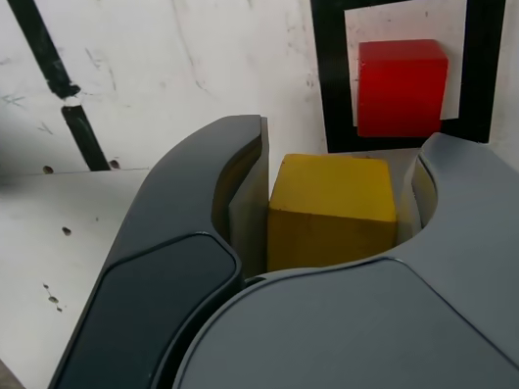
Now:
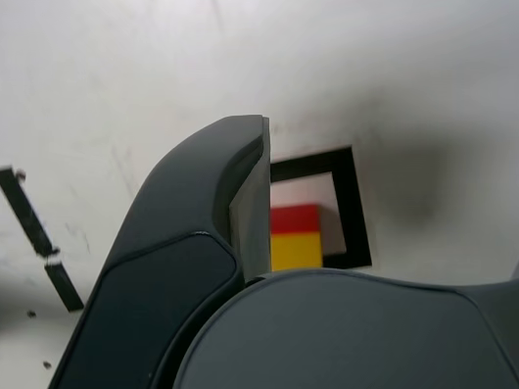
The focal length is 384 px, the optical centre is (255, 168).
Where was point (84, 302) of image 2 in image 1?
[109, 164]
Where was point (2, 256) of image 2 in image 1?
[11, 91]
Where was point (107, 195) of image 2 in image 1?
[141, 11]
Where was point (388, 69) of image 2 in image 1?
out of view
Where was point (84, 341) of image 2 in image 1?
on the gripper
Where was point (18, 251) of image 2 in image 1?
[29, 86]
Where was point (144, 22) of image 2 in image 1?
out of view
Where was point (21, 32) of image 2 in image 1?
out of view
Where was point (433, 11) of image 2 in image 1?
out of view
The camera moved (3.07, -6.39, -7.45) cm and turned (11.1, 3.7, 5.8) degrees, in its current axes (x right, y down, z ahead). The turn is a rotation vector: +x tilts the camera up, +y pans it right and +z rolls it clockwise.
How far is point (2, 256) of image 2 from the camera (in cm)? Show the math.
In image 1: (11, 91)
Lens distortion: small
Without the rotation = (11, 91) rotated by (-11.1, -3.7, -5.8) degrees = (-25, 191)
Parallax in y = 191 - 256 = -65 px
Pixels from centre = 191 - 168 = 23 px
Depth = (focal length × move down - pixels from centre × move ahead) / parallax = (384 × (-6.39) - 23 × (-7.45)) / (-65) = (-2453.76 - (-171.35)) / (-65) = -2282.41 / (-65) = 35.1 cm
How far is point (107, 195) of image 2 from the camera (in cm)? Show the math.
In image 1: (141, 11)
Lens distortion: small
Without the rotation = (141, 11) rotated by (-11.1, -3.7, -5.8) degrees = (109, 103)
Parallax in y = 103 - 195 = -92 px
Pixels from centre = 103 - 168 = -65 px
Depth = (focal length × move down - pixels from centre × move ahead) / parallax = (384 × (-6.39) - (-65) × (-7.45)) / (-92) = (-2453.76 - 484.25) / (-92) = -2938.01 / (-92) = 31.9 cm
